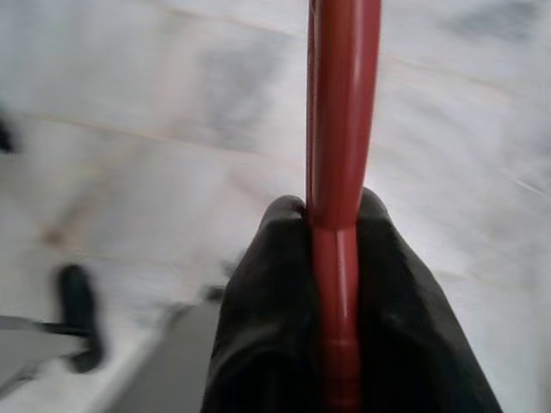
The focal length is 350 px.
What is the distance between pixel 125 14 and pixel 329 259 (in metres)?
0.878

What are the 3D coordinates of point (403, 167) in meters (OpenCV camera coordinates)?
(0.236, -0.061, 0.648)

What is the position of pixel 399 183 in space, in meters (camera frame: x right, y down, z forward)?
(0.226, -0.030, 0.644)

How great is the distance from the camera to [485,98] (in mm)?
714

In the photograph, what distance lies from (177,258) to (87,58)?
509 mm

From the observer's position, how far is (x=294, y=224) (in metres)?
0.072

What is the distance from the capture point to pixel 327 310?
6.1 cm

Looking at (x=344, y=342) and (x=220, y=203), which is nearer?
(x=344, y=342)

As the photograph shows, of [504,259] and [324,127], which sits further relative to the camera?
[504,259]

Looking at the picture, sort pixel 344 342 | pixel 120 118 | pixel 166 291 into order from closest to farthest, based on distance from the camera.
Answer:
pixel 344 342 → pixel 166 291 → pixel 120 118

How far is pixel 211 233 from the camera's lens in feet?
2.073

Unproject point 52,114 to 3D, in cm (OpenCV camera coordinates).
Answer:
(-49.7, -18.9, 77.1)

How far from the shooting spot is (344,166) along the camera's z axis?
6.1 cm

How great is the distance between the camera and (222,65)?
0.662m

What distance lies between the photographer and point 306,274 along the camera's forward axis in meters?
0.061

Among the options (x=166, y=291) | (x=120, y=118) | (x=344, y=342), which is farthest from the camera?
(x=120, y=118)

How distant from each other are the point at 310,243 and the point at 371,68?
0.110 feet

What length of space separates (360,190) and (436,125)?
2.268ft

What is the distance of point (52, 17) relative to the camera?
2.624 feet

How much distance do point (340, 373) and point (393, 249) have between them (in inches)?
0.95

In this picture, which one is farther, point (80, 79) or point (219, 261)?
point (80, 79)

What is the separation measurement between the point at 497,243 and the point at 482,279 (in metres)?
0.071

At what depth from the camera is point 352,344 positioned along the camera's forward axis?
2.38 inches
